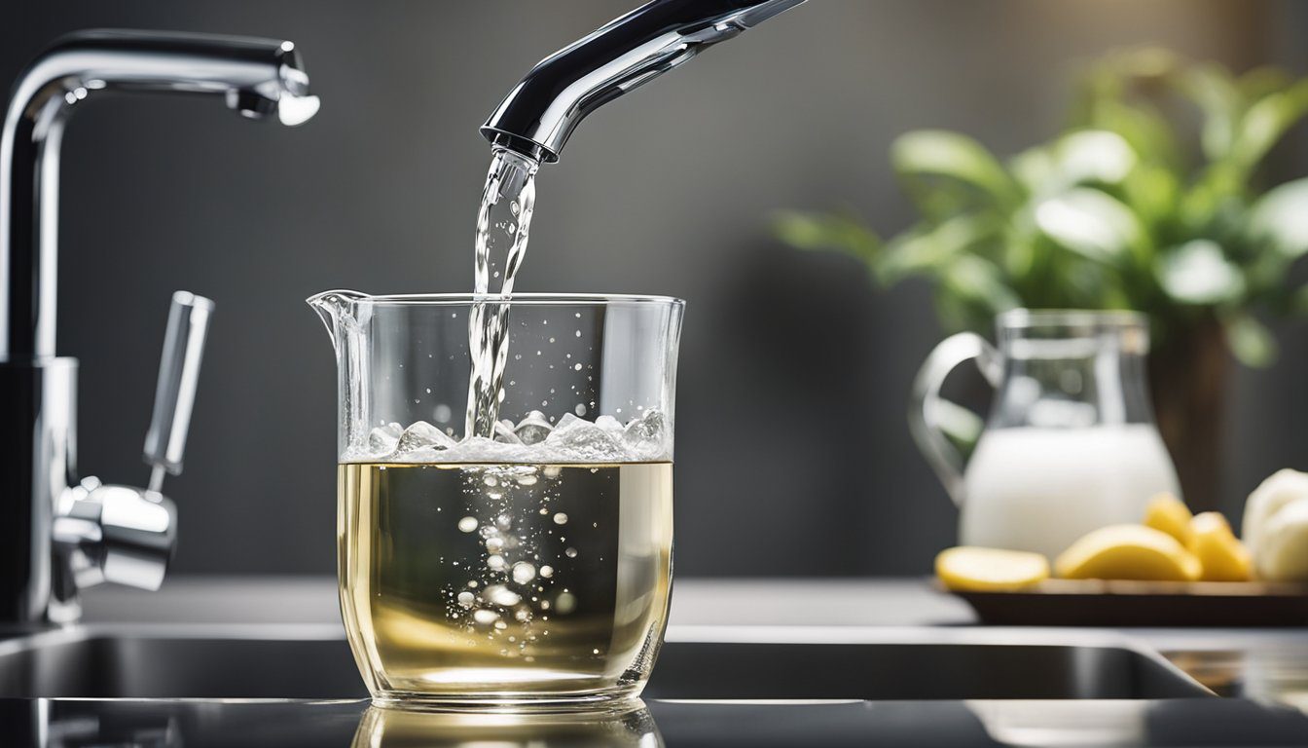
Please work out how wide the faucet handle lever is.
=> Approximately 1.7 centimetres.
Is it the pitcher rim at (508,297) or the yellow fruit slice at (1128,555) that's farther from the camera?
=> The yellow fruit slice.
I'm about to grab the clear glass pitcher at (509,500). How wide is it?
=> Approximately 14.2 centimetres.
